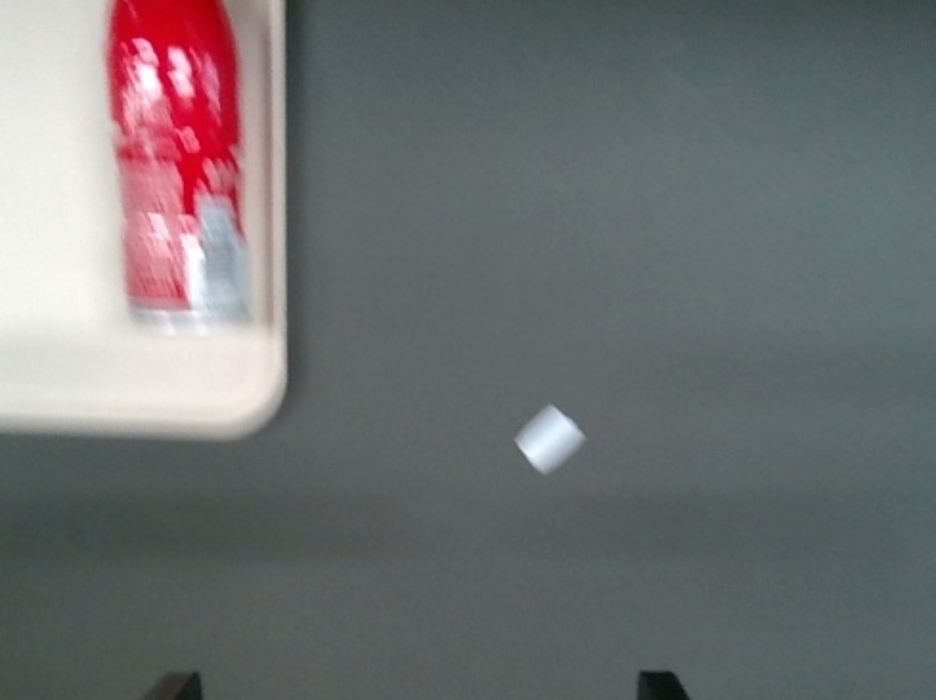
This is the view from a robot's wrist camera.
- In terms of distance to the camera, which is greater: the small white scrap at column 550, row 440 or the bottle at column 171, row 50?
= small white scrap
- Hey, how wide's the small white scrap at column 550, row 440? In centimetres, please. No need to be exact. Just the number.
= 3
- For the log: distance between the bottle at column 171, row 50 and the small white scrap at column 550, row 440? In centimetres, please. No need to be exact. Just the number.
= 24
